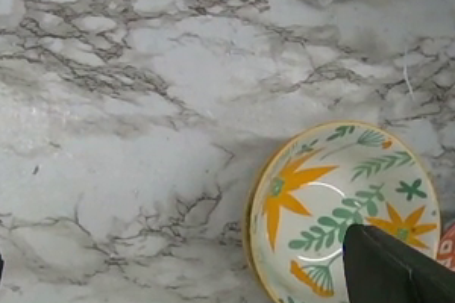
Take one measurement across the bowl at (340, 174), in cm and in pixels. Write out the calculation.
True size ~ 12.0 cm
Opposite edges: (265, 289), (410, 151)
Size in pixels = sqrt((410 - 265)**2 + (289 - 151)**2) = 200 px
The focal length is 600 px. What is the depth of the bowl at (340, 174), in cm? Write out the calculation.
Depth = focal length * true size / size in pixels = 600 * 12.0 / 200 = 36.0 cm
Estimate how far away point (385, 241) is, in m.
0.127
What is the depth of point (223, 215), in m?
0.398
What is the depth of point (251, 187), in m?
0.402
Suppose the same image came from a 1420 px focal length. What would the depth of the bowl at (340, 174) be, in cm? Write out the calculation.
Depth = focal length * true size / size in pixels = 1420 * 12.0 / 200 = 85.2 cm
